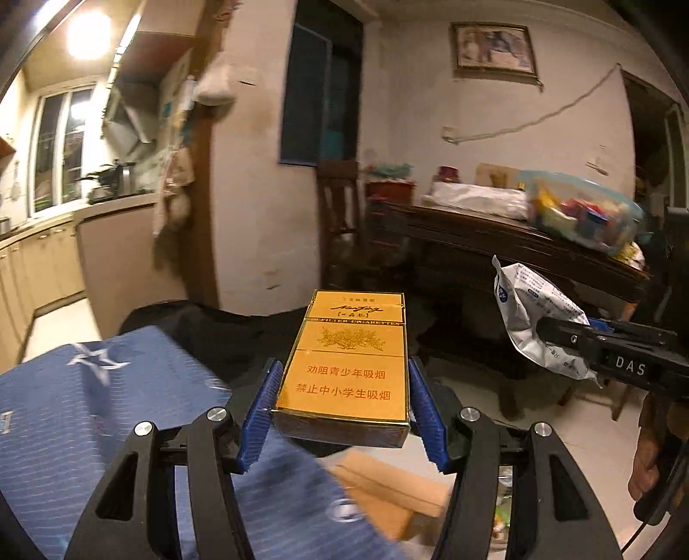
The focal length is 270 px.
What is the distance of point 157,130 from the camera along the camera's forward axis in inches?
44.05

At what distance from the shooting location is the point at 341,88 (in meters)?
1.352

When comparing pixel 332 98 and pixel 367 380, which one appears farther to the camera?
pixel 332 98

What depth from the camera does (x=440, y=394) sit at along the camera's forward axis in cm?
8.8

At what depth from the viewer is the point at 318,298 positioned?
5.79 inches

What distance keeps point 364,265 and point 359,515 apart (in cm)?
114.2

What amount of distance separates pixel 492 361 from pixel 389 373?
1013 mm

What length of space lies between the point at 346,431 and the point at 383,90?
2.117m

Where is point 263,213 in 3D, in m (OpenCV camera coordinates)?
(-0.361, -0.360, 1.111)

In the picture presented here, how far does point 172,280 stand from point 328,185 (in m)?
0.960

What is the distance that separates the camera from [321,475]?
26.3 centimetres

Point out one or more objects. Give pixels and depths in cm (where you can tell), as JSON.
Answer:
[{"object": "yellow cigarette pack", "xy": [351, 358], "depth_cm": 11.3}, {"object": "blue bedspread", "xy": [65, 409]}]

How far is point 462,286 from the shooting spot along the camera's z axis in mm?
703

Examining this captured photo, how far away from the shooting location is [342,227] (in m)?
1.513

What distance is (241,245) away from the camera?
1.063 m

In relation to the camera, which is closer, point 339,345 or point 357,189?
point 339,345

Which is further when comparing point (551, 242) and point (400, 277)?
point (400, 277)

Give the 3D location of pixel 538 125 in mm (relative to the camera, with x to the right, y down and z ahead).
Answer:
(1179, -1019, 1017)
